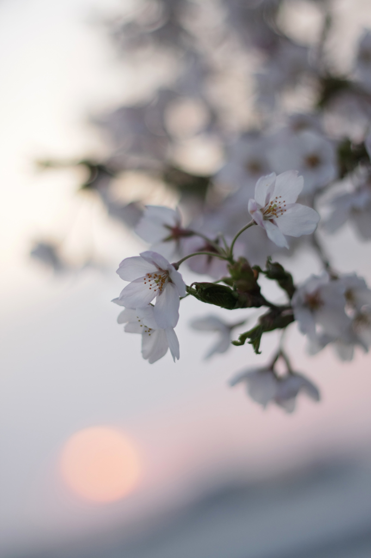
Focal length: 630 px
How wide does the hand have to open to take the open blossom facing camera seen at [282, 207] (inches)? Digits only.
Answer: 1.2
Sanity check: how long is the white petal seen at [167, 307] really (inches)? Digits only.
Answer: 0.8
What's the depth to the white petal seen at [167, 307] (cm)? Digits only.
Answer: 27.2
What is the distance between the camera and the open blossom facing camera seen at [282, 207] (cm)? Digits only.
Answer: 28.5
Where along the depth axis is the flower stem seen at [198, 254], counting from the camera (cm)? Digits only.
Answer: 30.7
